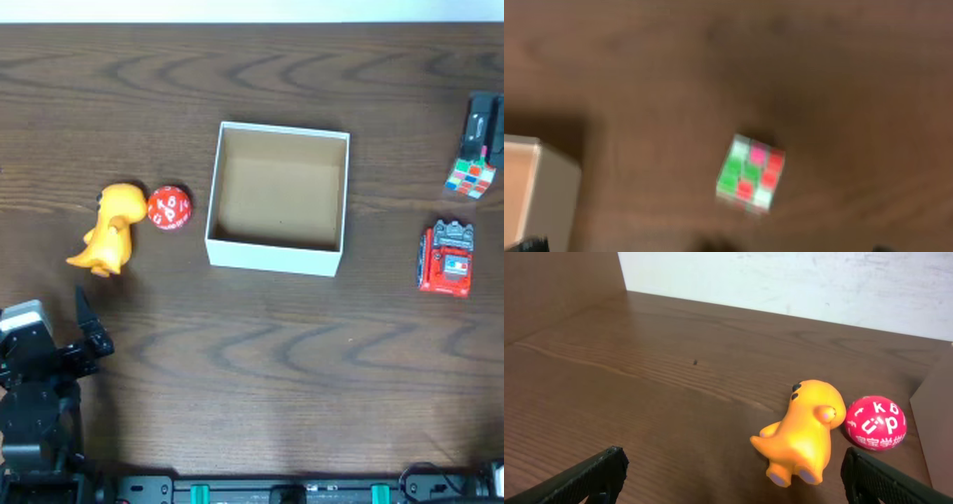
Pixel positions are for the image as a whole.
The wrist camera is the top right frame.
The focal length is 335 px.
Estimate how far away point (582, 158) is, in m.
0.401
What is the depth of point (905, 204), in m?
0.380
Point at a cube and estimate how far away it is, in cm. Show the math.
Pixel: (750, 172)
Opposite edges: (740, 202), (762, 143)
Size in pixels = √((762 - 740)² + (202 - 143)²) = 63 px
Physical size ≈ 6.4 cm
Depth = focal length × physical size / size in pixels = 335 × 6.4 / 63 = 34.0 cm
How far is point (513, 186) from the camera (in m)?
0.389
